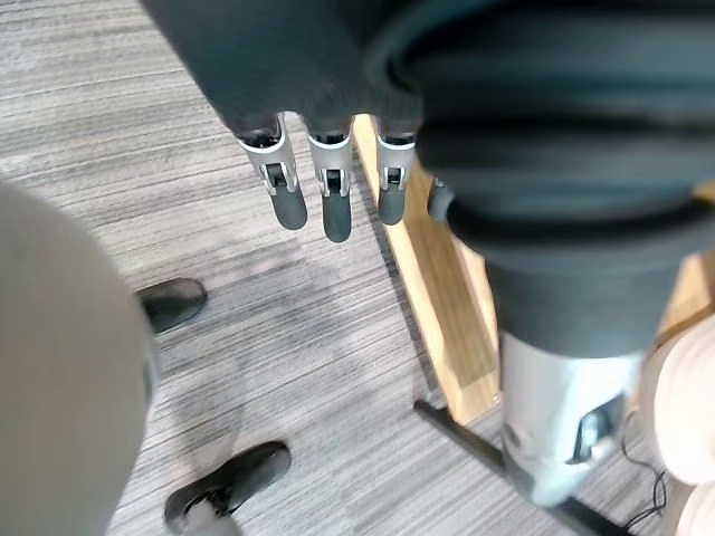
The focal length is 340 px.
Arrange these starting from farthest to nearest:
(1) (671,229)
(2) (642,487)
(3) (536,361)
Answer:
(2) (642,487), (3) (536,361), (1) (671,229)

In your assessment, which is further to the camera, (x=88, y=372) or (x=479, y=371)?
(x=479, y=371)

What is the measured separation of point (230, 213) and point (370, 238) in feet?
0.787

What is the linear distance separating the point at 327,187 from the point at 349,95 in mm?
83

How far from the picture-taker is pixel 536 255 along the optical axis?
0.056 meters

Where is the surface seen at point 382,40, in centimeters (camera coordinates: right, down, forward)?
(0.2, -3.8, 5.5)

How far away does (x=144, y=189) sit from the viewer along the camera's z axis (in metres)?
0.498

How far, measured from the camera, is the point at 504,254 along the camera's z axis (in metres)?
0.061

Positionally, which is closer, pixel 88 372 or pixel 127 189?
pixel 88 372

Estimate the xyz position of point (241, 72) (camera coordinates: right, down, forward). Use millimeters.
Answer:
(-25, -41, 68)

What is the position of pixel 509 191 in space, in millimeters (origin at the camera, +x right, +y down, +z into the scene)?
(23, -14, 54)

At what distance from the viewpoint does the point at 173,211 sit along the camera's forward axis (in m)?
0.511

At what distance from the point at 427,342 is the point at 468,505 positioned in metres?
0.392

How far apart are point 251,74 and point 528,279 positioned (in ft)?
0.221

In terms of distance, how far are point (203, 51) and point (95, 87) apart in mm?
592

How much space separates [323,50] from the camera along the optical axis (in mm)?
61

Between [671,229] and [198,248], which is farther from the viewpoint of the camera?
[198,248]

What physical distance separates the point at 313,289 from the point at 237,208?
18.0cm

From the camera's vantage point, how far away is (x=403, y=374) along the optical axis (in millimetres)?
641

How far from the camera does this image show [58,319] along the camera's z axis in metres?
0.159

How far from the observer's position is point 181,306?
49.1 centimetres

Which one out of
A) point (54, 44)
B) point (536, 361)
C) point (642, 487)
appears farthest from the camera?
point (642, 487)

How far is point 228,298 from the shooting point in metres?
0.535
